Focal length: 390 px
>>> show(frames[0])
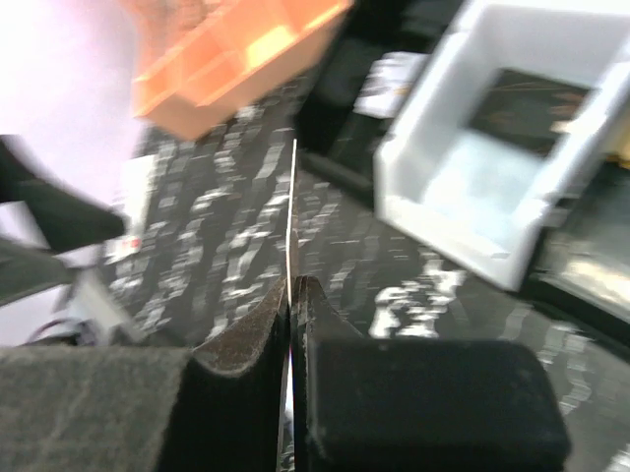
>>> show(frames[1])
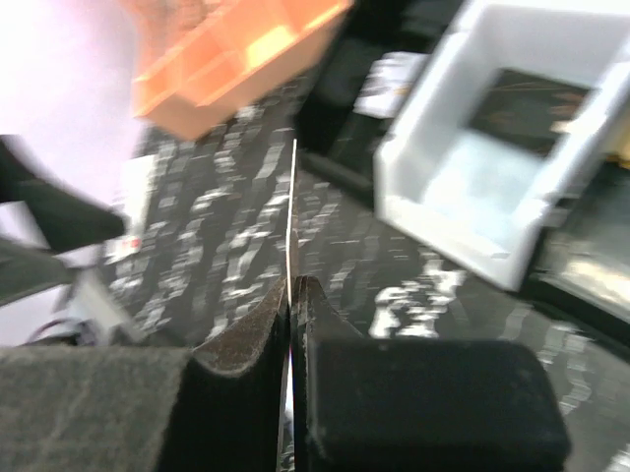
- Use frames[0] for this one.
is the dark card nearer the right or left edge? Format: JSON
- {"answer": "right"}
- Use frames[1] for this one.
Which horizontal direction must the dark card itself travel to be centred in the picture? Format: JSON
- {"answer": "left"}
